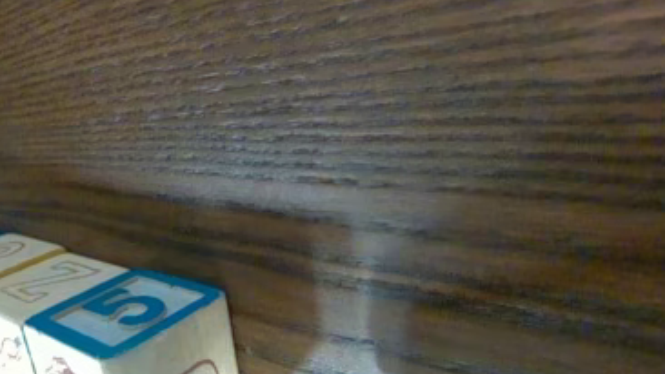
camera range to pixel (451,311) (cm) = 8.7
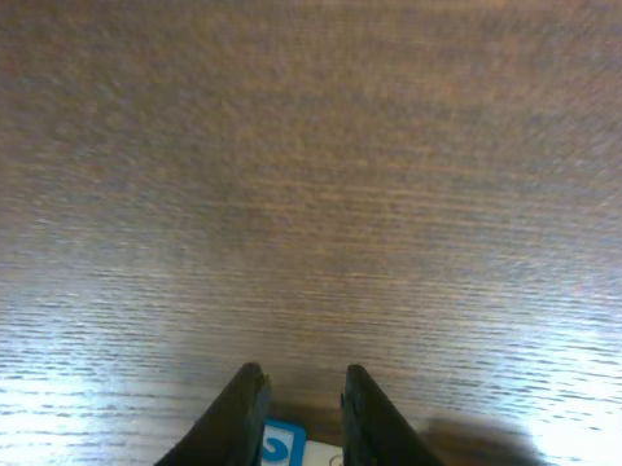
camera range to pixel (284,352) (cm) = 14.5
